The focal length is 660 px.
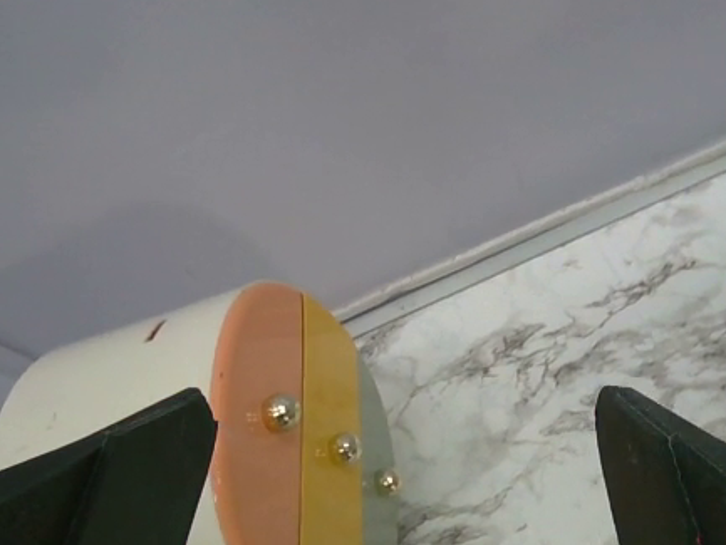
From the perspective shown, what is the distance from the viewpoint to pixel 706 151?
597mm

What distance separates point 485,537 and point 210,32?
0.415 meters

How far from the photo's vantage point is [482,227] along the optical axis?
2.087 ft

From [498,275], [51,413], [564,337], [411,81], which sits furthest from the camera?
[498,275]

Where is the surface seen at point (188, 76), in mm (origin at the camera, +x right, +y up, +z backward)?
(-117, 132, -470)

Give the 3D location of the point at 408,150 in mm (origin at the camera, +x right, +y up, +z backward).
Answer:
(38, 100, -551)

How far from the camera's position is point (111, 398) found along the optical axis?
0.388 m

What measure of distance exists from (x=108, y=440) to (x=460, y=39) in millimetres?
437

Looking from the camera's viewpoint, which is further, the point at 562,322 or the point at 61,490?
the point at 562,322

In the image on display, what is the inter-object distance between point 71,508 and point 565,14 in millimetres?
487

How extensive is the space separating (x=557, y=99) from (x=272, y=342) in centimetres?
31.1

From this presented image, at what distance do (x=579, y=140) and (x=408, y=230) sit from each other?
174 millimetres

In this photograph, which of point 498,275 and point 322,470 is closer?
point 322,470

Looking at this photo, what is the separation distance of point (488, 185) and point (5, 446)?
0.419 m

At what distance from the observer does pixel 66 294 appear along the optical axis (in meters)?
0.603

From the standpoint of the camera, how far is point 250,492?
351 millimetres

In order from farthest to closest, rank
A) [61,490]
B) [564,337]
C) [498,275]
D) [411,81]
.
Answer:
[498,275], [564,337], [411,81], [61,490]

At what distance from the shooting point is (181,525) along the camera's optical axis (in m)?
0.131

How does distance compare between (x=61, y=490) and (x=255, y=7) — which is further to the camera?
(x=255, y=7)

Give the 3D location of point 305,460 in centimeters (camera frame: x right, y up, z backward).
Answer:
(-3.5, -11.7, -40.7)

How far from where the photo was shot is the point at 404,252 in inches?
25.34

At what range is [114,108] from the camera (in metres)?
0.478

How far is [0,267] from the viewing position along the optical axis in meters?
0.565
